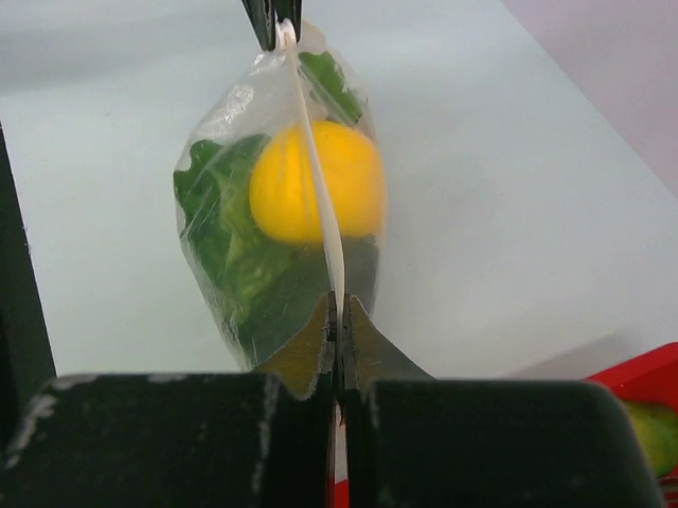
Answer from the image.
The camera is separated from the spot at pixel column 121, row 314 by 0.358m.
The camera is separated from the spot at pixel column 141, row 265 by 0.379m.
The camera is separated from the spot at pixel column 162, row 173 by 0.423m.
